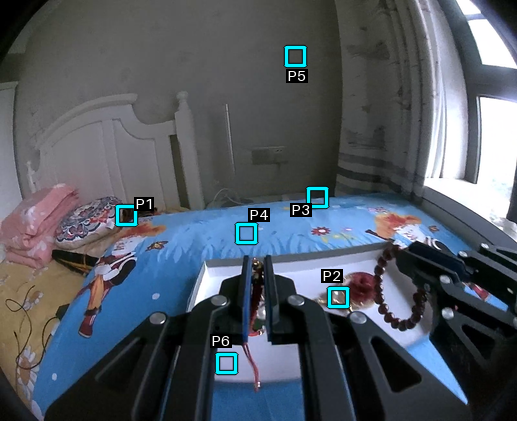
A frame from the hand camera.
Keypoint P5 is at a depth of 729mm.
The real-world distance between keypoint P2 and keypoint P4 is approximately 228mm.
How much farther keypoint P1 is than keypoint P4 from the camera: 373mm.
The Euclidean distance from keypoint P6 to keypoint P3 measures 970mm.
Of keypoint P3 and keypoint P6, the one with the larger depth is keypoint P3.
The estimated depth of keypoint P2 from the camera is 221mm.
